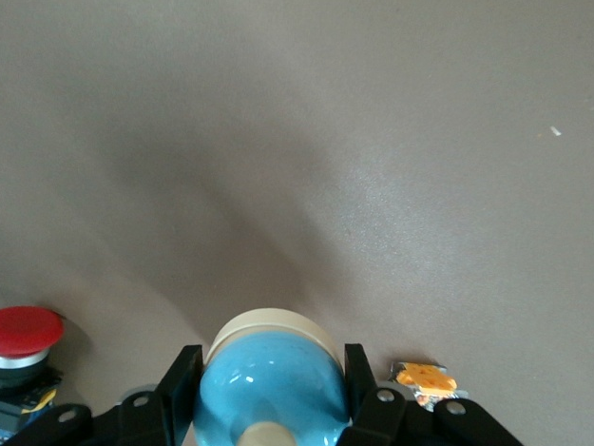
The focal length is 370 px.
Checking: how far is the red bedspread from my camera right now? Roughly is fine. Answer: Not in frame.
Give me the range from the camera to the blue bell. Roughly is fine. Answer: Approximately 12cm.
